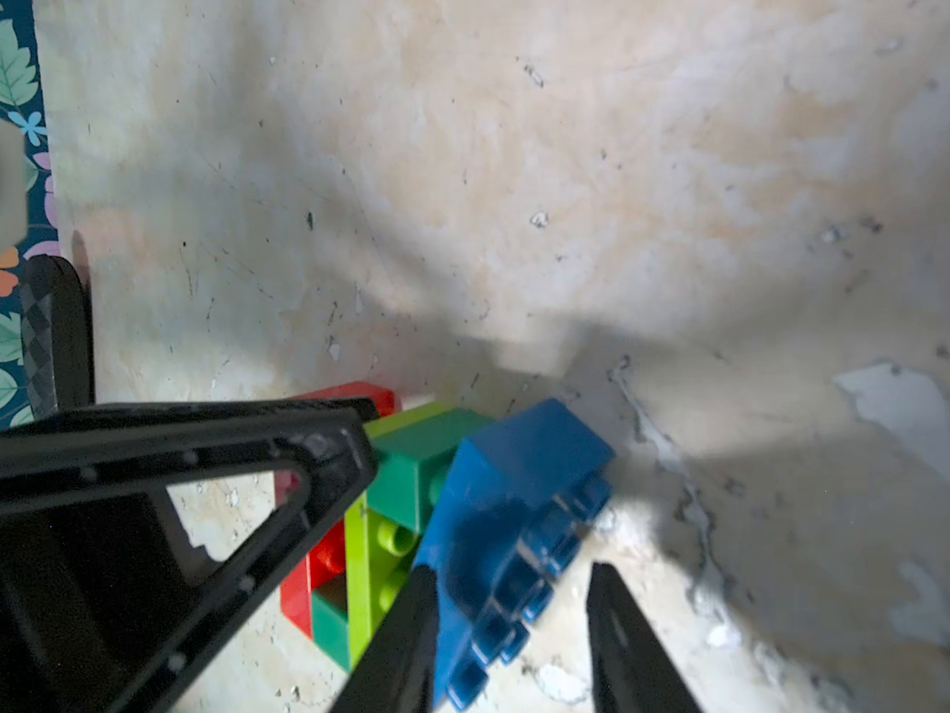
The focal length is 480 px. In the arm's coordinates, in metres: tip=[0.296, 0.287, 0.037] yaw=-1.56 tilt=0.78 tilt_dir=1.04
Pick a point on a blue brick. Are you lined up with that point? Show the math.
Blue brick: at (517, 485)
Spot straight below the gripper: (500, 590)
Offset right in the image: about 0.004 m
Offset up in the image: about 0.021 m
Image right, in the arm's axes = (cos(yaw), sin(yaw)) = (cos(-1.56), sin(-1.56)) = (0.011, -1.000)
Image up, in the arm's axes = (-sin(yaw), cos(yaw)) = (1.000, 0.011)
Move = offset right * image right + offset up * image up = 0.004 * (0.011, -1.000) + 0.021 * (1.000, 0.011) = (0.021, -0.004) m
Goal = tip + move = (0.296, 0.287) + (0.021, -0.004) = (0.317, 0.283) m
Length of the move = sqrt(0.021^2 + (-0.004)^2) = 0.021 m
Lined up (within 0.02 m)? 0.021 >= 0.02, so no
